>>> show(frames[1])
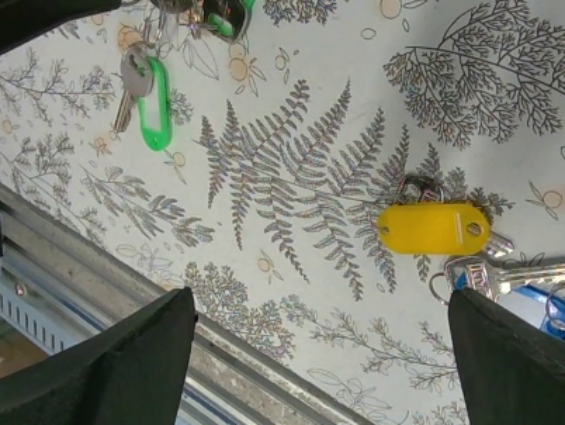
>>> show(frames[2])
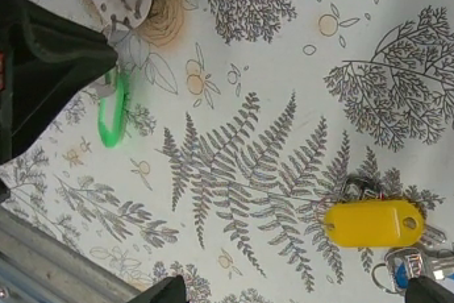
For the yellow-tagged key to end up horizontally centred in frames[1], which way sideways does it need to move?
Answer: left
